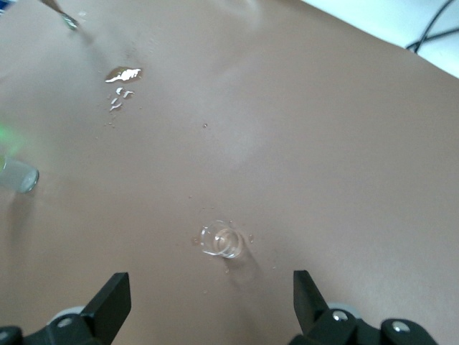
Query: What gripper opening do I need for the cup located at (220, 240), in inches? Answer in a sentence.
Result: A gripper closing on the cup located at (220, 240) needs an opening of about 2.1 in.
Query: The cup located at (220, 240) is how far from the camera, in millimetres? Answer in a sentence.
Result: The cup located at (220, 240) is at a depth of 462 mm.
